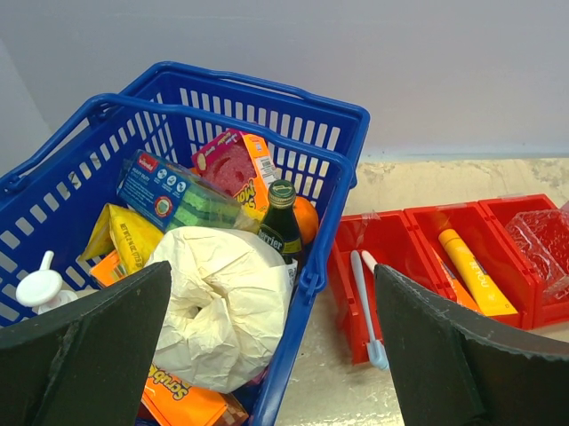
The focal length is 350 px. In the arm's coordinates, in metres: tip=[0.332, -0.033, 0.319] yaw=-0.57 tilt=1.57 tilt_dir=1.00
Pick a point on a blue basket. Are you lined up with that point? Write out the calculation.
Blue basket: at (54, 195)
Going straight down, the gripper lands at: (268, 362)
Gap right in the picture ≈ -0.217 m
Gap up in the picture ≈ 0.163 m
Picture right, in the arm's axes = (cos(yaw), sin(yaw)) = (cos(-0.57), sin(-0.57)) = (0.842, -0.540)
Picture up, in the arm's axes = (-sin(yaw), cos(yaw)) = (0.540, 0.842)
Move = gap right × picture right + gap up × picture up = -0.217 × (0.842, -0.540) + 0.163 × (0.540, 0.842) = (-0.095, 0.254) m
Target = tip + move = (0.332, -0.033) + (-0.095, 0.254) = (0.237, 0.221) m
Length of the move = √((-0.095)² + 0.254²) = 0.271 m
Lined up (within 0.02 m)? 0.271 ≥ 0.02, so no
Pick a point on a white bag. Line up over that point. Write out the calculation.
White bag: at (229, 297)
Going straight down, the gripper lands at: (268, 362)
Gap right in the picture ≈ -0.028 m
Gap up in the picture ≈ 0.037 m
Picture right, in the arm's axes = (cos(yaw), sin(yaw)) = (cos(-0.57), sin(-0.57)) = (0.842, -0.540)
Picture up, in the arm's axes = (-sin(yaw), cos(yaw)) = (0.540, 0.842)
Move = gap right × picture right + gap up × picture up = -0.028 × (0.842, -0.540) + 0.037 × (0.540, 0.842) = (-0.004, 0.046) m
Target = tip + move = (0.332, -0.033) + (-0.004, 0.046) = (0.328, 0.013) m
Length of the move = √((-0.004)² + 0.046²) = 0.046 m
Lined up already (within 0.02 m)? 0.046 ≥ 0.02, so no
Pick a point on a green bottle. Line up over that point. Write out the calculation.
Green bottle: at (279, 231)
Going straight down, the gripper lands at: (268, 362)
Gap right in the picture ≈ 0.007 m
Gap up in the picture ≈ 0.153 m
Picture right, in the arm's axes = (cos(yaw), sin(yaw)) = (cos(-0.57), sin(-0.57)) = (0.842, -0.540)
Picture up, in the arm's axes = (-sin(yaw), cos(yaw)) = (0.540, 0.842)
Move = gap right × picture right + gap up × picture up = 0.007 × (0.842, -0.540) + 0.153 × (0.540, 0.842) = (0.089, 0.125) m
Target = tip + move = (0.332, -0.033) + (0.089, 0.125) = (0.421, 0.092) m
Length of the move = √(0.089² + 0.125²) = 0.153 m
Lined up already (within 0.02 m)? 0.153 ≥ 0.02, so no
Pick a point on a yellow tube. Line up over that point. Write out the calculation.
Yellow tube: at (491, 299)
Going straight down, the gripper lands at: (268, 362)
Gap right in the picture ≈ 0.284 m
Gap up in the picture ≈ 0.132 m
Picture right, in the arm's axes = (cos(yaw), sin(yaw)) = (cos(-0.57), sin(-0.57)) = (0.842, -0.540)
Picture up, in the arm's axes = (-sin(yaw), cos(yaw)) = (0.540, 0.842)
Move = gap right × picture right + gap up × picture up = 0.284 × (0.842, -0.540) + 0.132 × (0.540, 0.842) = (0.310, -0.042) m
Target = tip + move = (0.332, -0.033) + (0.310, -0.042) = (0.642, -0.075) m
Length of the move = √(0.310² + (-0.042)²) = 0.313 m
Lined up already (within 0.02 m)? 0.313 ≥ 0.02, so no
